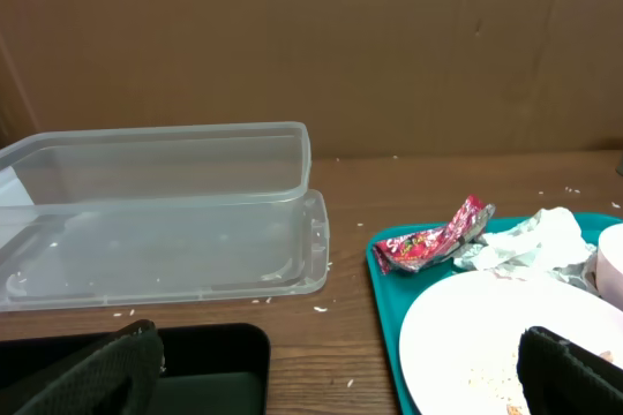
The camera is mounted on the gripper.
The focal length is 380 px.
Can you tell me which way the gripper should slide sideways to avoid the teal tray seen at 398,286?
left

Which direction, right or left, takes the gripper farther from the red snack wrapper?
left

